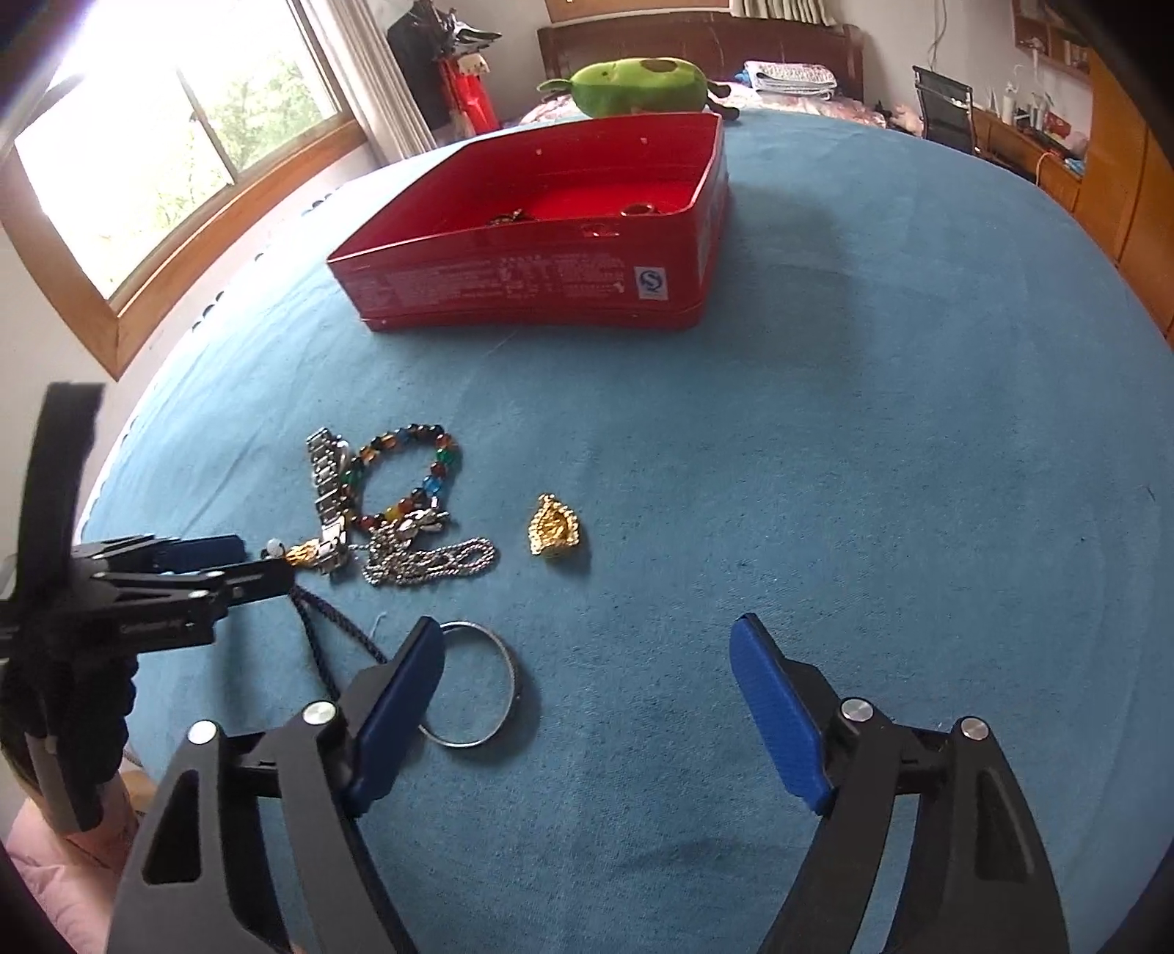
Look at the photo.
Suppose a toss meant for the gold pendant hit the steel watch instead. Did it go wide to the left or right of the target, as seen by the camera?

left

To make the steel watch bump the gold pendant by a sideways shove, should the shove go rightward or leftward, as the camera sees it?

rightward

